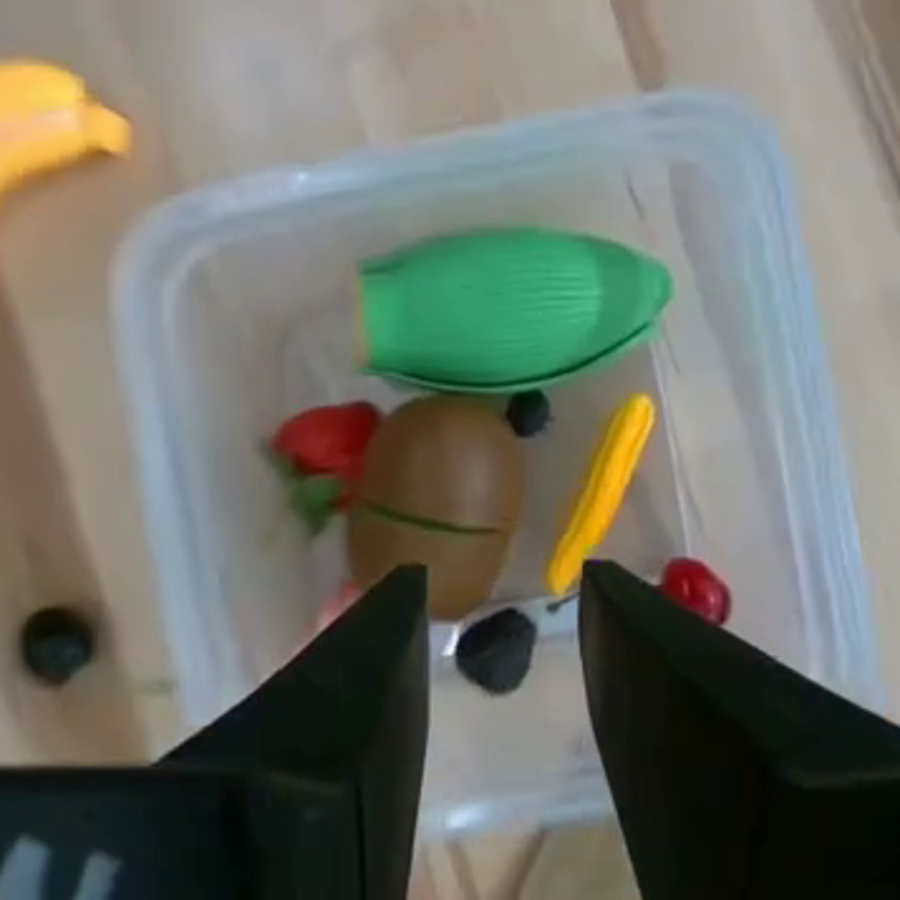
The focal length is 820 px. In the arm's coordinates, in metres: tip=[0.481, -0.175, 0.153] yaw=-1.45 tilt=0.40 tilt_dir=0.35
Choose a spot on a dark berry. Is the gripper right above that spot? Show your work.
Dark berry: at (497, 641)
Going straight down, the gripper lands at: (517, 536)
Offset right in the picture ≈ -0.005 m
Offset up in the picture ≈ -0.034 m
Picture right, in the arm's axes = (cos(yaw), sin(yaw)) = (cos(-1.45), sin(-1.45)) = (0.121, -0.993)
Picture up, in the arm's axes = (-sin(yaw), cos(yaw)) = (0.993, 0.121)
Move = offset right · picture right + offset up · picture up = -0.005 · (0.121, -0.993) + (-0.034) · (0.993, 0.121) = (-0.034, 0.001) m
Goal = tip + move = (0.481, -0.175) + (-0.034, 0.001) = (0.447, -0.174) m
Distance to move = √((-0.034)² + 0.001²) = 0.034 m
Lined up (within 0.02 m)? 0.034 ≥ 0.02, so no
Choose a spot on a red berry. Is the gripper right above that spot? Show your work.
Red berry: at (709, 591)
Going straight down, the gripper lands at: (517, 536)
Offset right in the picture ≈ 0.058 m
Offset up in the picture ≈ -0.018 m
Picture right, in the arm's axes = (cos(yaw), sin(yaw)) = (cos(-1.45), sin(-1.45)) = (0.121, -0.993)
Picture up, in the arm's axes = (-sin(yaw), cos(yaw)) = (0.993, 0.121)
Move = offset right · picture right + offset up · picture up = 0.058 · (0.121, -0.993) + (-0.018) · (0.993, 0.121) = (-0.011, -0.060) m
Goal = tip + move = (0.481, -0.175) + (-0.011, -0.060) = (0.470, -0.235) m
Distance to move = √((-0.011)² + (-0.060)²) = 0.061 m
Lined up (within 0.02 m)? 0.061 ≥ 0.02, so no
